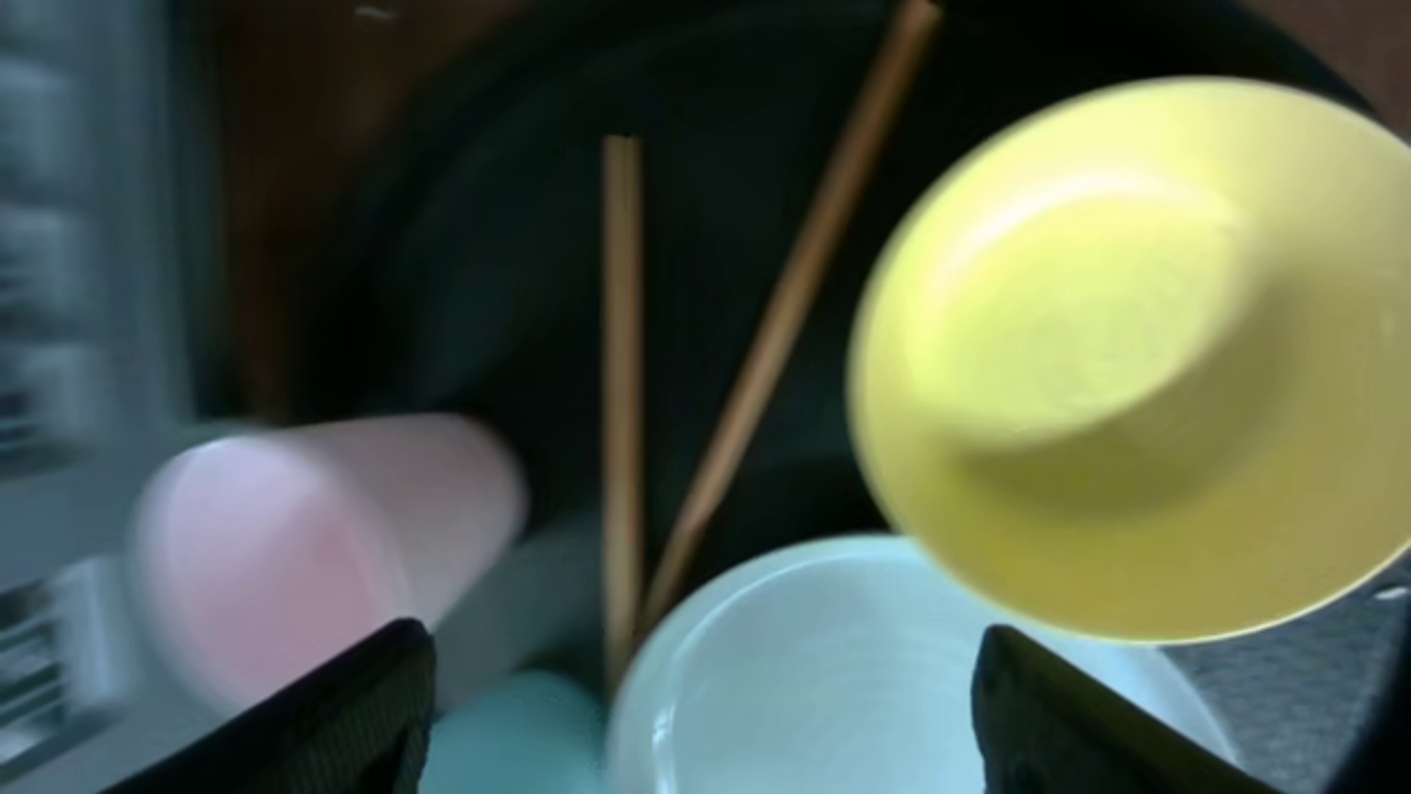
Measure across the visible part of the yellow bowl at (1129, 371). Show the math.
Physical span ≈ 11.8 cm
Edge pixels: (1129, 84), (1129, 640)
Span in the image = 640 − 84 = 556 px
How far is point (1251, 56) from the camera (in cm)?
17.1
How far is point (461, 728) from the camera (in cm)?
22.8
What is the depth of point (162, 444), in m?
0.25
